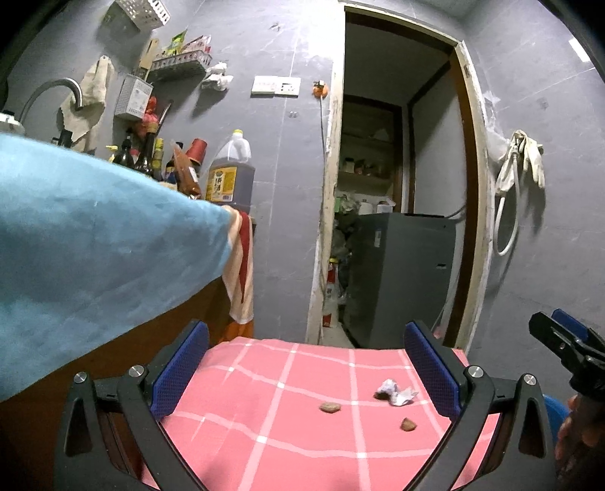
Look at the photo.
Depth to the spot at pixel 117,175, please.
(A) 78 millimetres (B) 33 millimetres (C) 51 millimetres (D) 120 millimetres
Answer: (D) 120 millimetres
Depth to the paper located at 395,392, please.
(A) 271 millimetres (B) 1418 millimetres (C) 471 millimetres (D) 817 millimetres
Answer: (A) 271 millimetres
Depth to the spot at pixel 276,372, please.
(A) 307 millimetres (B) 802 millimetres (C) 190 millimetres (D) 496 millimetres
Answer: (A) 307 millimetres
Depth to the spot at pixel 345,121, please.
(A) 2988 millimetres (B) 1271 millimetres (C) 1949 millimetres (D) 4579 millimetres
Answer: (C) 1949 millimetres
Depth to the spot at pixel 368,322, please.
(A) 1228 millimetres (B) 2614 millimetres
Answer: (A) 1228 millimetres
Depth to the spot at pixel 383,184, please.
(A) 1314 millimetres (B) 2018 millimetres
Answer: (B) 2018 millimetres
